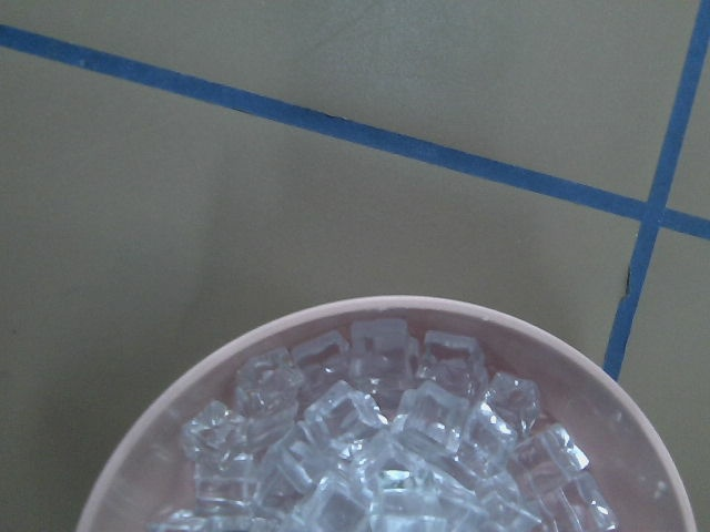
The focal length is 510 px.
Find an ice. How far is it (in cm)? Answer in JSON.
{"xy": [452, 360], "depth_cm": 20.7}
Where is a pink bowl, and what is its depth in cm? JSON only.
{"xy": [144, 479], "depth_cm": 17.8}
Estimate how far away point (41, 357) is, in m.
0.24
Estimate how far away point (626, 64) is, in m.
0.26
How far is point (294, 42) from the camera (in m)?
0.25
